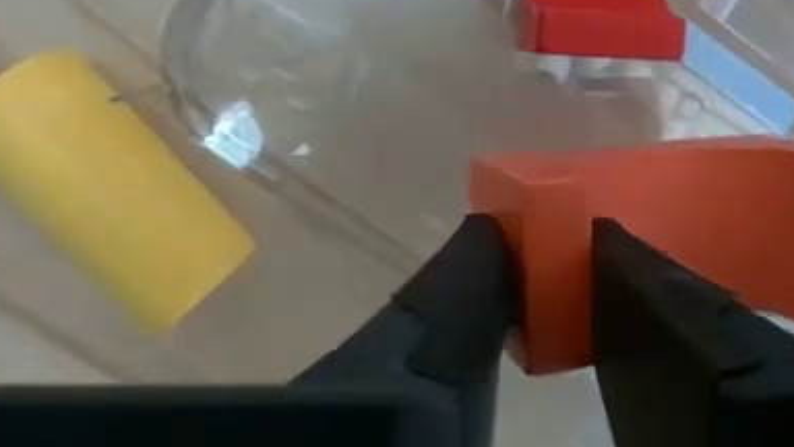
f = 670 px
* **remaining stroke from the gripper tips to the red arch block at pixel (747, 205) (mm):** 12
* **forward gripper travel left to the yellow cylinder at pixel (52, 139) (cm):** 2.8
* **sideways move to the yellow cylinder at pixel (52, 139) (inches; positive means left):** 3.8
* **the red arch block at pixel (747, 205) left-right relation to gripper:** right
